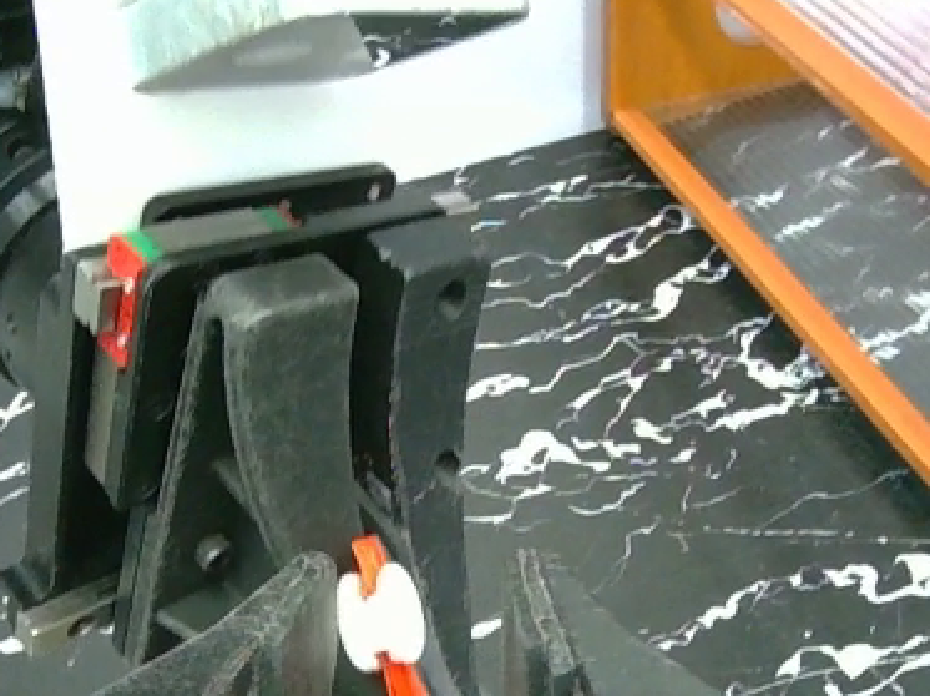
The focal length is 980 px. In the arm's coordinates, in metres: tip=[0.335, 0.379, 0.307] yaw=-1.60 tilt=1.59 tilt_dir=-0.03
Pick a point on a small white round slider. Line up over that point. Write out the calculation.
Small white round slider: pixel (385, 622)
Spot straight below the gripper: (440, 668)
Error right in the image: about -0.008 m
Error up in the image: about 0.003 m
Image right, in the arm's axes = (cos(yaw), sin(yaw)) = (cos(-1.60), sin(-1.60)) = (-0.029, -1.000)
Image up, in the arm's axes = (-sin(yaw), cos(yaw)) = (1.000, -0.029)
Move = error right * image right + error up * image up = -0.008 * (-0.029, -1.000) + 0.003 * (1.000, -0.029) = (0.003, 0.008) m
New position = tip + move = (0.335, 0.379) + (0.003, 0.008) = (0.338, 0.387) m
Length of the move = sqrt(0.003^2 + 0.008^2) = 0.009 m
Lined up before the move (within 0.02 m)? 0.009 < 0.02, so yes
